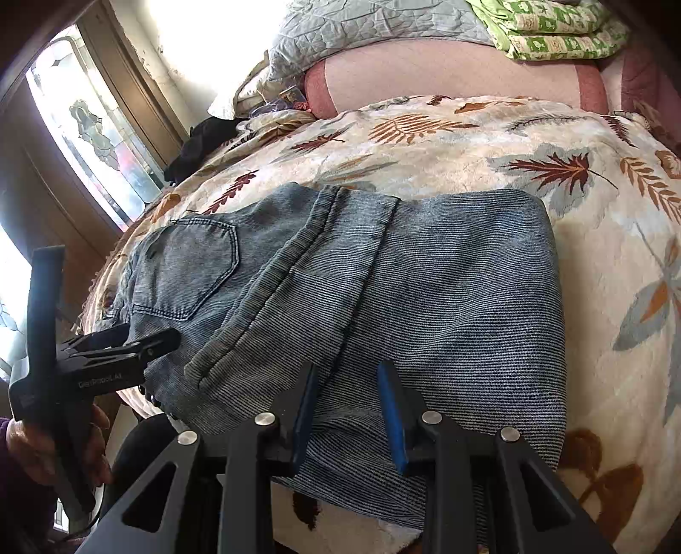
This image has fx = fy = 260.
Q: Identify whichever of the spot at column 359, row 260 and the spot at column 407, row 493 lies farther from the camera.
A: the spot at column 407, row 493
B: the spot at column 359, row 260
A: B
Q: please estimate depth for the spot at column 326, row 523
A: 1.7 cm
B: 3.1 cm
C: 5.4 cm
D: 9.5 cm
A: D
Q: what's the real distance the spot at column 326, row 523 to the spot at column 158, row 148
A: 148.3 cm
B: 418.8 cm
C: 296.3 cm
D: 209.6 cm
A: A
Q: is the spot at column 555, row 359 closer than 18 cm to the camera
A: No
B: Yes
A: B
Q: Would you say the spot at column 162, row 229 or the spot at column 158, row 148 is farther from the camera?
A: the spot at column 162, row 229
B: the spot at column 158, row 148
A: B
